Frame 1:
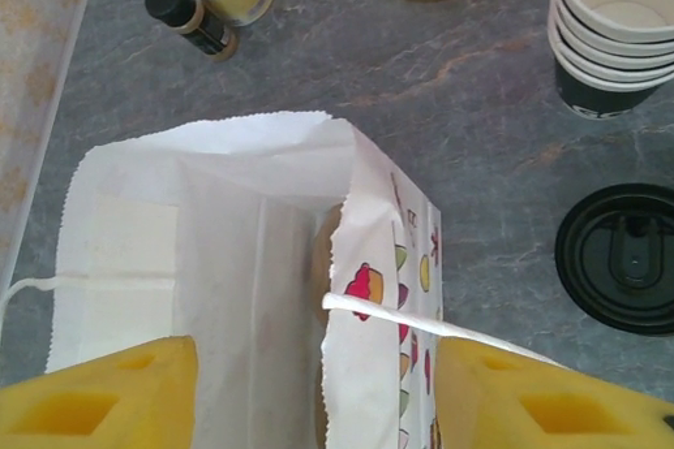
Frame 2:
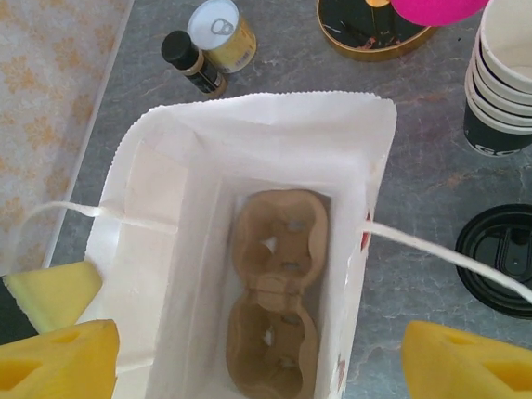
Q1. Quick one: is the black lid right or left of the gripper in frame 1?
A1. Right

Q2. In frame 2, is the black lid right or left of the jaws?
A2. Left

